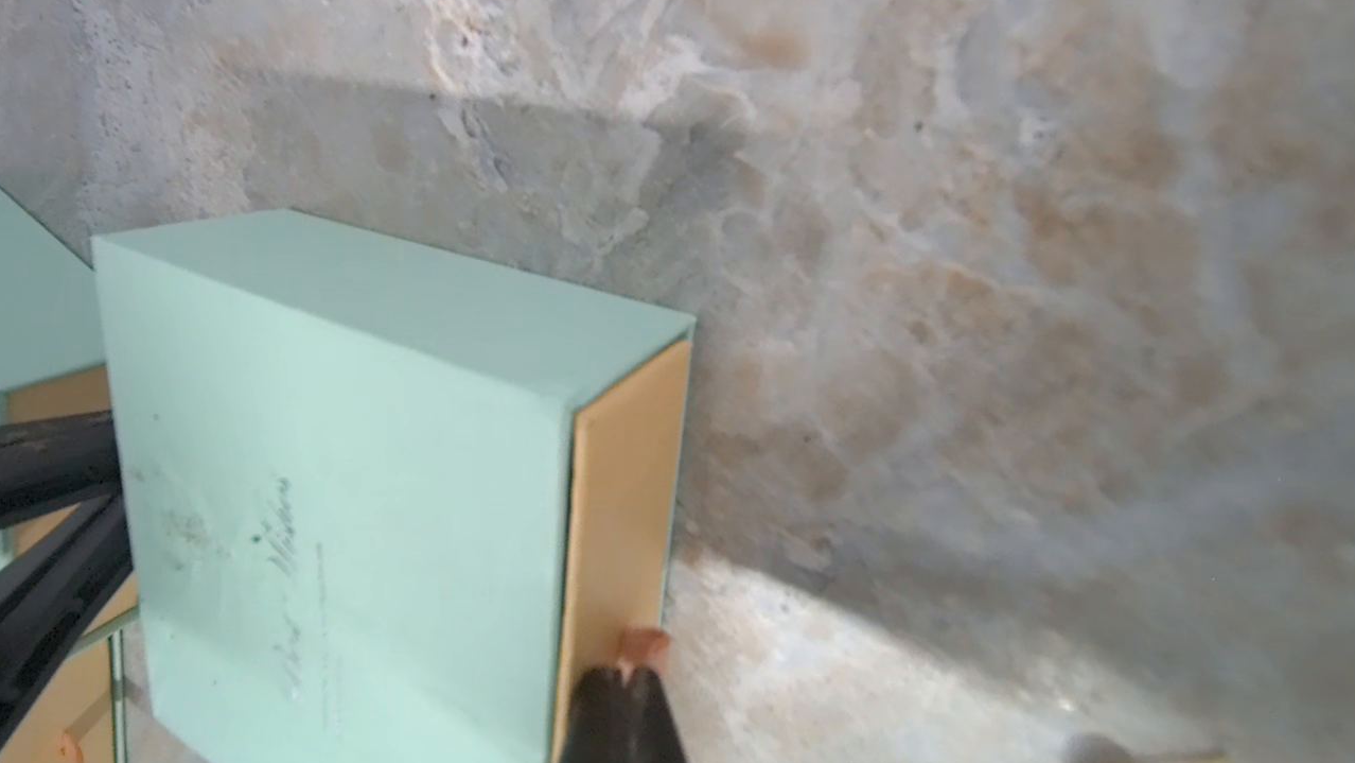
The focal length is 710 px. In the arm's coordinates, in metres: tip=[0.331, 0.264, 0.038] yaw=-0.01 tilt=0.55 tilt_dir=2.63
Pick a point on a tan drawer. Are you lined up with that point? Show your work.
Tan drawer: pixel (620, 505)
Going straight down, the gripper lands at: (707, 608)
Gap right in the picture ~ -0.003 m
Gap up in the picture ~ 0.026 m
Picture right, in the arm's axes = (cos(yaw), sin(yaw)) = (cos(-0.01), sin(-0.01)) = (1.000, -0.010)
Picture up, in the arm's axes = (-sin(yaw), cos(yaw)) = (0.010, 1.000)
Move = gap right * picture right + gap up * picture up = -0.003 * (1.000, -0.010) + 0.026 * (0.010, 1.000) = (-0.003, 0.026) m
Goal = tip + move = (0.331, 0.264) + (-0.003, 0.026) = (0.328, 0.290) m
Distance to move = sqrt((-0.003)**2 + 0.026**2) = 0.026 m
Lined up (within 0.02 m)? 0.026 >= 0.02, so no
